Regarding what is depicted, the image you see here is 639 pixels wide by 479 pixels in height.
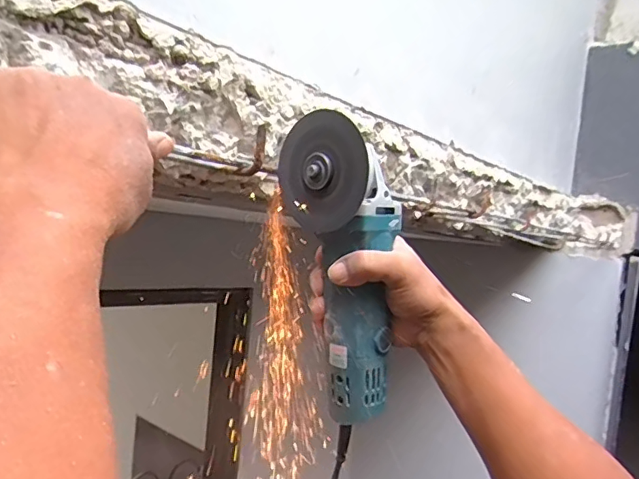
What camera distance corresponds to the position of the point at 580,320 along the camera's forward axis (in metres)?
1.68

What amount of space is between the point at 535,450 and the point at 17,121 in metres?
0.42

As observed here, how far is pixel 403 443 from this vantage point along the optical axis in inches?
78.14

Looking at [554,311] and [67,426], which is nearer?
[67,426]

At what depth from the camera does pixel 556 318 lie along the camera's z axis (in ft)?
5.72

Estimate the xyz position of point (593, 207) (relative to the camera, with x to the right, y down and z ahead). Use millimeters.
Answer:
(872, -103, 1609)

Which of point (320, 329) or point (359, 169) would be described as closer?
point (359, 169)

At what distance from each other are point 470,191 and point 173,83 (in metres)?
0.74

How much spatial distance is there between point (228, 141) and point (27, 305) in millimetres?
471

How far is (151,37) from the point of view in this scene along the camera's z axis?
0.53 meters

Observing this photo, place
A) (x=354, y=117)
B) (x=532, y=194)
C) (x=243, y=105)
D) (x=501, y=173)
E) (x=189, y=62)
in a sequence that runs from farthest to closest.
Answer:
(x=532, y=194) > (x=501, y=173) > (x=354, y=117) > (x=243, y=105) > (x=189, y=62)

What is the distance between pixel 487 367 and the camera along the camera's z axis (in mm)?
432

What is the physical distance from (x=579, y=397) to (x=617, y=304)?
37.2 centimetres

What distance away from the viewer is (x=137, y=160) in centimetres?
30.5

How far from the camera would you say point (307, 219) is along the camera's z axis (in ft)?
1.50

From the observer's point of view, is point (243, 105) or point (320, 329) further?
point (243, 105)

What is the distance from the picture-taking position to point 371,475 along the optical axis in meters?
2.05

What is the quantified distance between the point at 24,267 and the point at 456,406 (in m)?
0.37

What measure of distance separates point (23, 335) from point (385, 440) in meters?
2.03

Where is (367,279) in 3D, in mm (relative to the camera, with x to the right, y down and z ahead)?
(41, 34, 432)

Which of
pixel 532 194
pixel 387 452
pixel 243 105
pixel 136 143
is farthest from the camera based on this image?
pixel 387 452

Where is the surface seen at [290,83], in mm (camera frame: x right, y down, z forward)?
(-36, -197, 669)

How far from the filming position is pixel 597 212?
160.2cm
